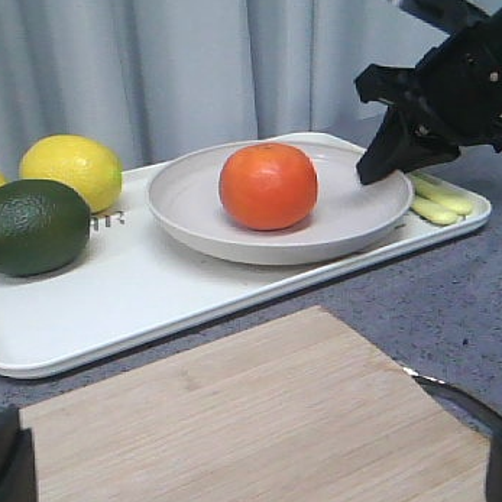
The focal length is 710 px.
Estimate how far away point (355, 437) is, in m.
0.319
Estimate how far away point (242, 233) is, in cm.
52.5
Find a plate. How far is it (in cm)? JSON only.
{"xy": [353, 214], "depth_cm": 55.3}
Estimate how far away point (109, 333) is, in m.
0.425
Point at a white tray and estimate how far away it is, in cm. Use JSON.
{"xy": [138, 287], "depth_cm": 47.4}
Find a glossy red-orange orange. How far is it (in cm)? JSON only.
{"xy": [269, 175], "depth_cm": 48.4}
